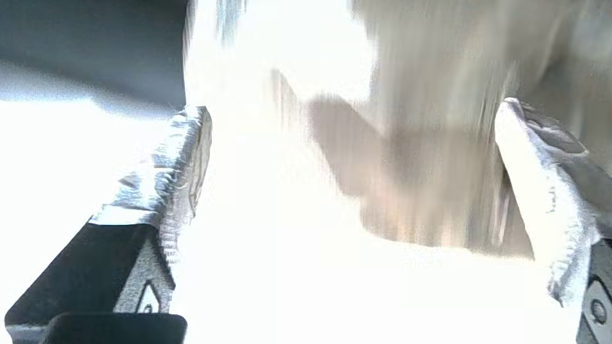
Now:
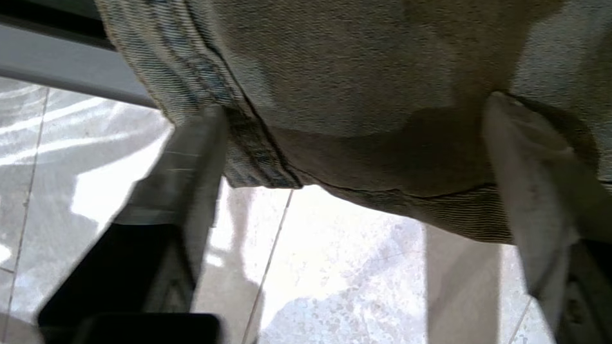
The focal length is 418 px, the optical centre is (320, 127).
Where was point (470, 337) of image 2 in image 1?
out of view
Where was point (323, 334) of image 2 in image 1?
out of view
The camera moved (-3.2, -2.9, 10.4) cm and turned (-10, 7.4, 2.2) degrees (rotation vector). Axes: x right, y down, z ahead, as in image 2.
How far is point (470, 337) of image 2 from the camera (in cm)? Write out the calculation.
Match in image 1: out of view, so can't triangulate
Estimated depth ≈ 53.7 cm
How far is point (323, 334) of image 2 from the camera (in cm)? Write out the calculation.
Match in image 1: out of view, so can't triangulate
Estimated depth ≈ 55.4 cm
